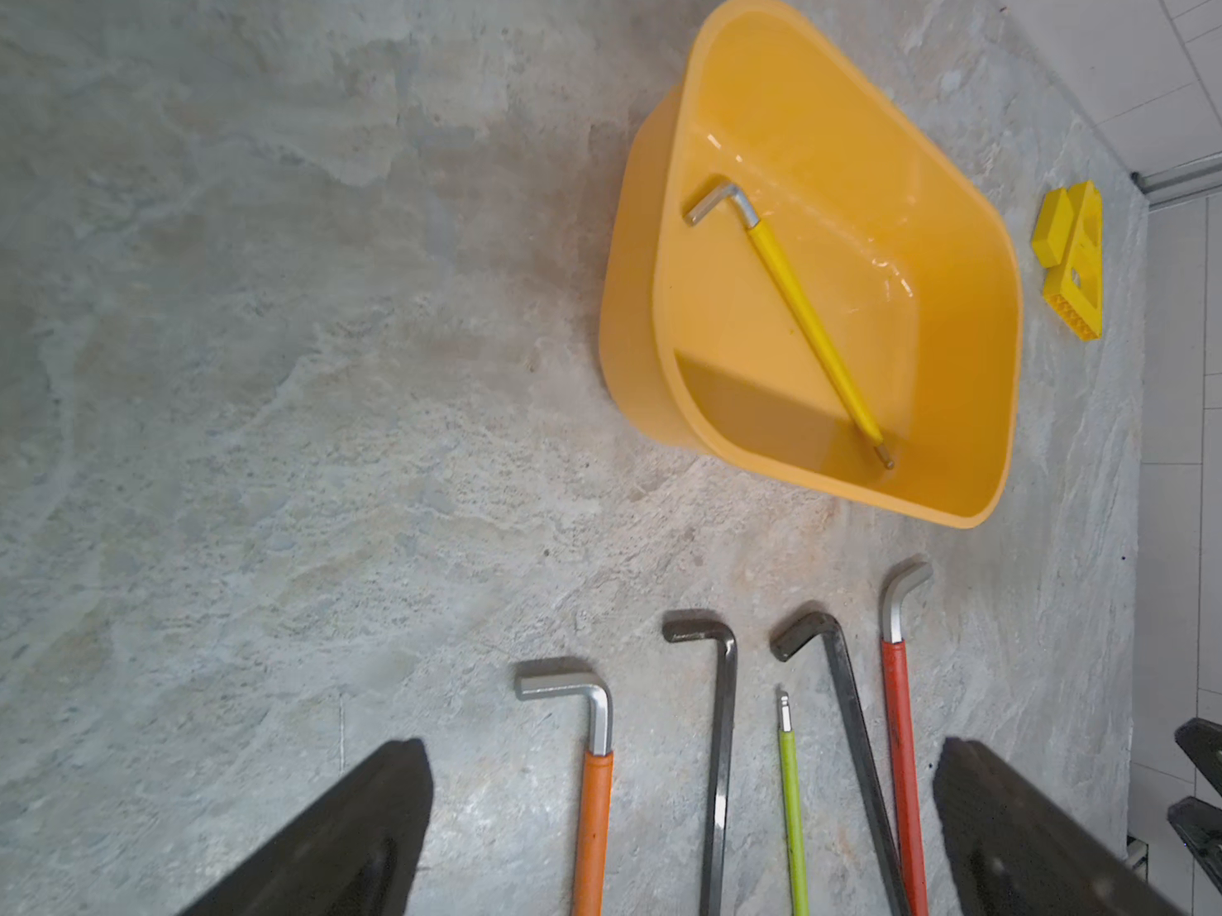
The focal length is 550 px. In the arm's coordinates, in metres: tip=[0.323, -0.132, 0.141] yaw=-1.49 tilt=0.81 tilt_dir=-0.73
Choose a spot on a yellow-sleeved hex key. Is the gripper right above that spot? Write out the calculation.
Yellow-sleeved hex key: at (808, 318)
Spot straight below the gripper: (465, 612)
Gap right in the image ≈ 0.165 m
Gap up in the image ≈ 0.121 m
Image right, in the arm's axes = (cos(yaw), sin(yaw)) = (cos(-1.49), sin(-1.49)) = (0.081, -0.997)
Image up, in the arm's axes = (-sin(yaw), cos(yaw)) = (0.997, 0.081)
Move = gap right × image right + gap up × image up = 0.165 × (0.081, -0.997) + 0.121 × (0.997, 0.081) = (0.134, -0.155) m
Goal = tip + move = (0.323, -0.132) + (0.134, -0.155) = (0.457, -0.287) m
Length of the move = √(0.134² + (-0.155)²) = 0.205 m
Lined up (within 0.02 m)? 0.205 ≥ 0.02, so no
